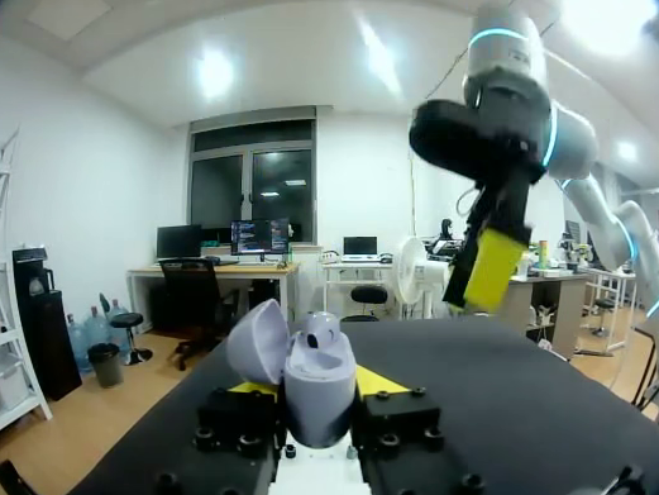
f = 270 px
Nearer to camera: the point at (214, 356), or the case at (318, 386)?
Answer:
The case at (318, 386) is nearer the lens.
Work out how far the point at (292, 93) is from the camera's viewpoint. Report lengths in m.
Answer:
About 2.408 m from the camera.
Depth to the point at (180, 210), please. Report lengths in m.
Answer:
I'd say 2.988 m.
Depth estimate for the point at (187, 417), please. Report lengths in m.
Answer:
It's 0.248 m away.
